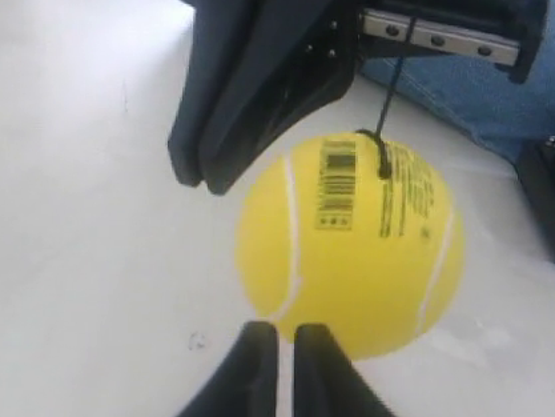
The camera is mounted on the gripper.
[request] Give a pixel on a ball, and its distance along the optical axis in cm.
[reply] 352,248, 13 centimeters
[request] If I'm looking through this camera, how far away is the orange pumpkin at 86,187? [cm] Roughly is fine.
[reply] The camera can't see the orange pumpkin from here.
